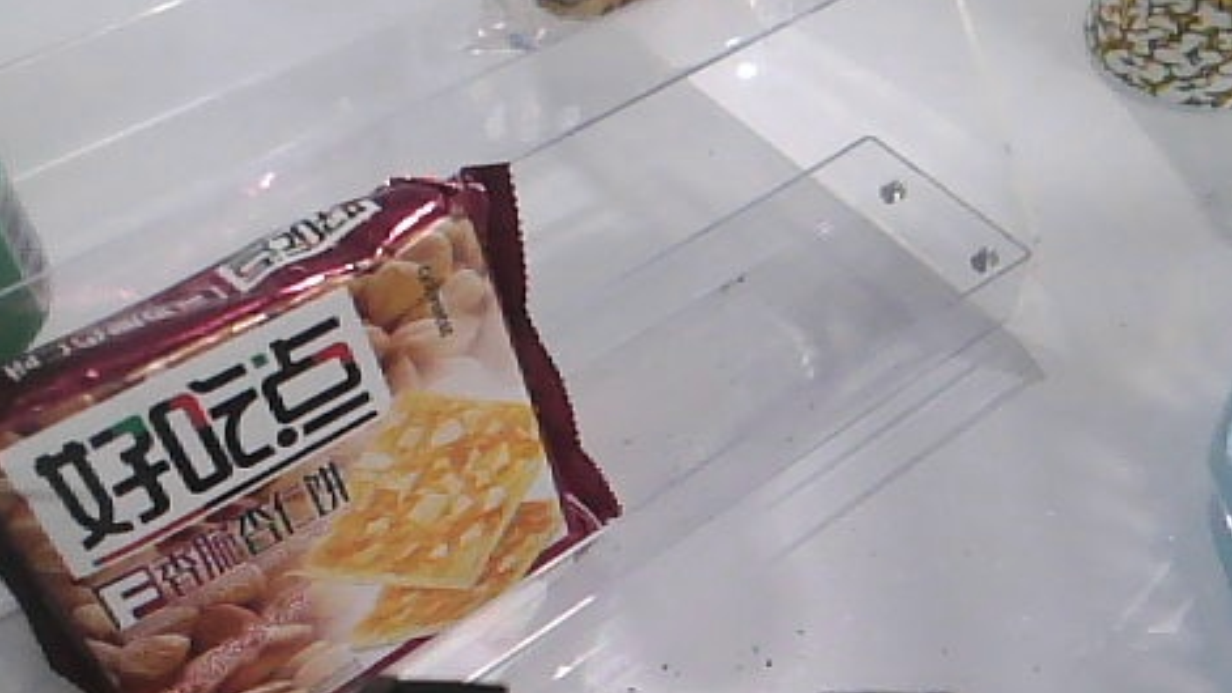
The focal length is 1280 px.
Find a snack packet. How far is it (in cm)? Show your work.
Position in the image: (244, 485)
Edges: (31, 618), (525, 314)
Size in the image = √((525 − 31)² + (618 − 314)²) = 580 px
Real size ≈ 13.3 cm
Depth = focal length × real size ÷ size in the image = 1280 × 13.3 ÷ 580 = 29.4 cm
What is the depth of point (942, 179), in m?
0.496
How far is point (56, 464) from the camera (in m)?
0.263
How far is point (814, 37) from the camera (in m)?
0.550
